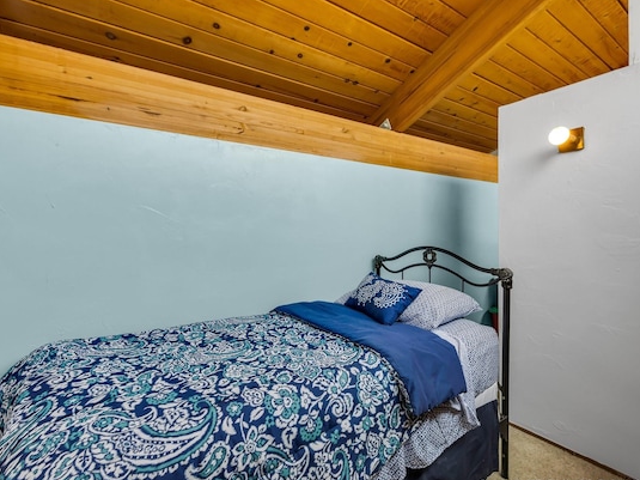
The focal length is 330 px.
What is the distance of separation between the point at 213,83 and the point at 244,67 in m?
0.25

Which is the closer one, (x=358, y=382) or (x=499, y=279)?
(x=358, y=382)

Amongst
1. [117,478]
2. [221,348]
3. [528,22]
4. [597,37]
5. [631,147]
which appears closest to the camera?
[117,478]

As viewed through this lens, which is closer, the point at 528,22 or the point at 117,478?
the point at 117,478

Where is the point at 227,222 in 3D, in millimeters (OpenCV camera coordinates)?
(-543, -104, 1943)

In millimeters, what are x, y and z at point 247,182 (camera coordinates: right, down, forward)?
(-447, -347, 2018)

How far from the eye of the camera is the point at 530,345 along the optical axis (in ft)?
6.79

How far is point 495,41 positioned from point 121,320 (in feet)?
9.18

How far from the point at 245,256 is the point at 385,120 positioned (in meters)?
1.67

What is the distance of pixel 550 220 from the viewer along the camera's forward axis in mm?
1971

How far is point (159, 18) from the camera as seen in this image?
71.0 inches

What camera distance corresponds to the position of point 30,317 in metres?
1.43

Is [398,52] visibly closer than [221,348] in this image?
No

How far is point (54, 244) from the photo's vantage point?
4.85ft

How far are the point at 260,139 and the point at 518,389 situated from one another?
2275 millimetres

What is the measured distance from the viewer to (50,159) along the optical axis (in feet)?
4.87

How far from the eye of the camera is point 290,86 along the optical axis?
98.0 inches

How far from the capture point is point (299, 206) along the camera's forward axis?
222 cm

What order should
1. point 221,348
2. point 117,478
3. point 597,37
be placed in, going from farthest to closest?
point 597,37, point 221,348, point 117,478

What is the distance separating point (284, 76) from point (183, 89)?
2.73 feet

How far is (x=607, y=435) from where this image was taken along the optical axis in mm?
1757

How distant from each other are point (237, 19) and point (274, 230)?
4.07ft

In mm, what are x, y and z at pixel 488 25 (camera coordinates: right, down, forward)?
(1103, -1403, 2229)
